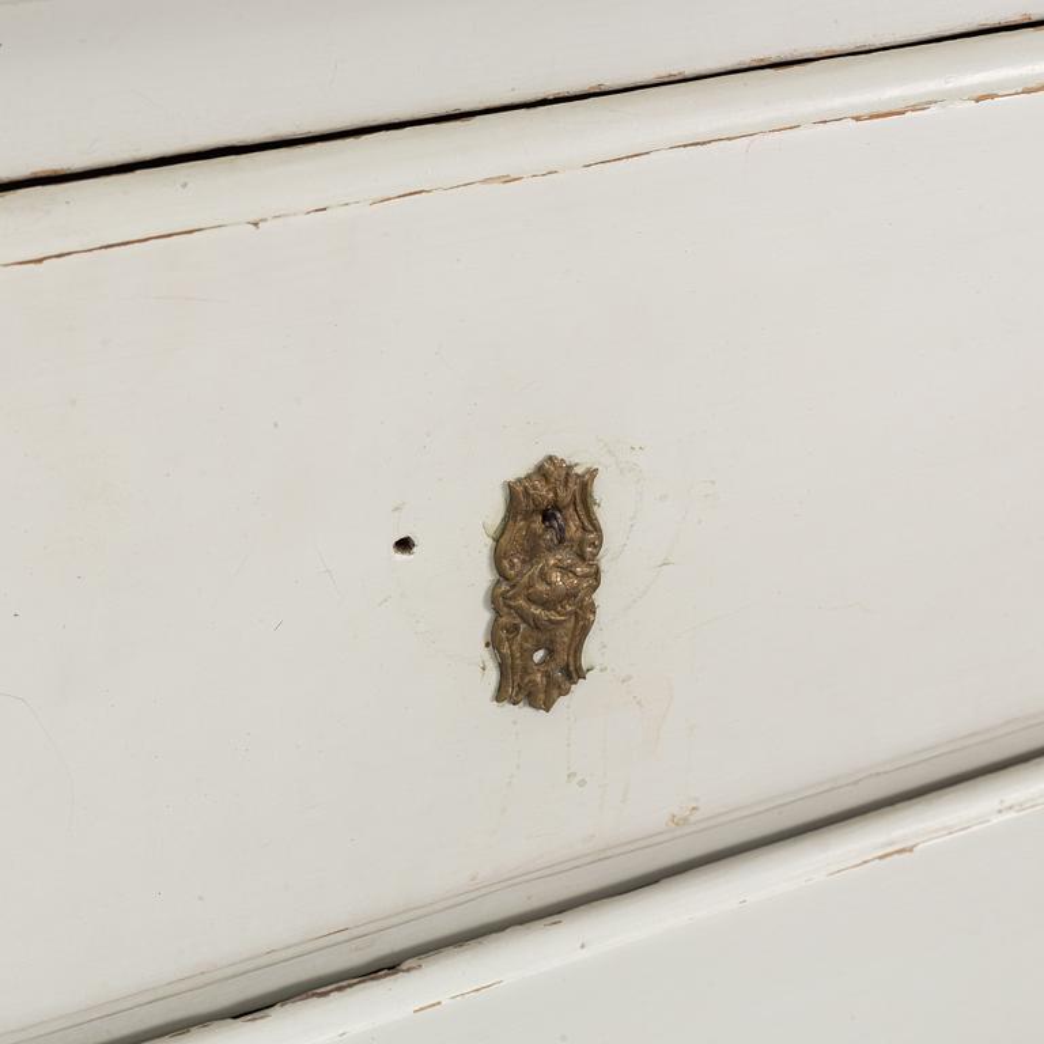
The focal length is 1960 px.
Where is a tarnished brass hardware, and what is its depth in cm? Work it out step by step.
Position in the image: (545, 582)
Opposite edges: (532, 704), (559, 457)
Size in the image = sqrt((559 - 532)**2 + (704 - 457)**2) = 248 px
True size ~ 7.3 cm
Depth = focal length * true size / size in the image = 1960 * 7.3 / 248 = 57.7 cm
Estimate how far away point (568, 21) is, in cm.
53.7
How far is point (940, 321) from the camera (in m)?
0.601
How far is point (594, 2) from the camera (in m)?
0.537
